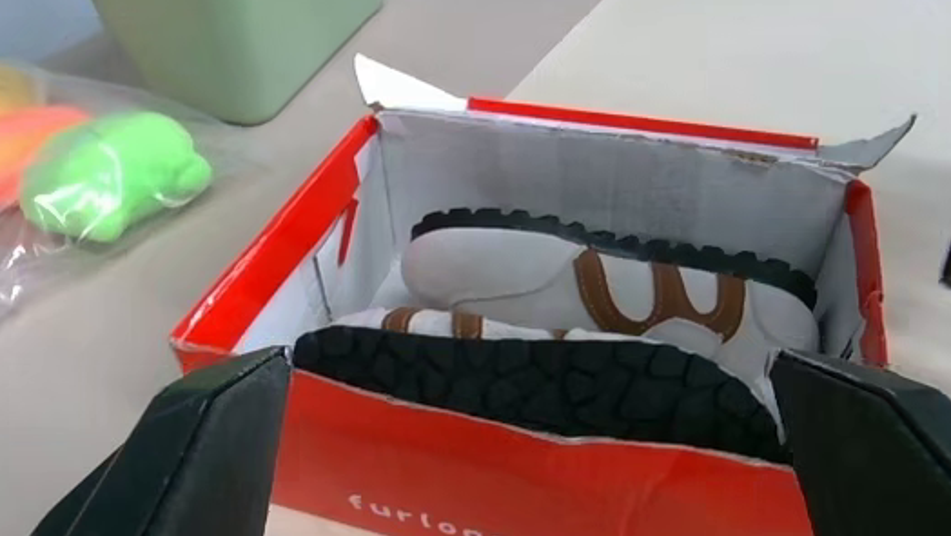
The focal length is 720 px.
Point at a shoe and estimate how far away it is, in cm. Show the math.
Pixel: (516, 268)
Opposite edges: (416, 229), (817, 346)
Apparent size = sqrt((817 - 416)**2 + (346 - 229)**2) = 418 px
Physical size ~ 15.1 cm
Depth = focal length * physical size / apparent size = 720 * 15.1 / 418 = 26.0 cm
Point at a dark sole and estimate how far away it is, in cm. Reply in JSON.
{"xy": [612, 389], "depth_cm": 20.1}
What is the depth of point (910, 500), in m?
0.07
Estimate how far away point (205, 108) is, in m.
0.46
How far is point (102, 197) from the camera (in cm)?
35.9
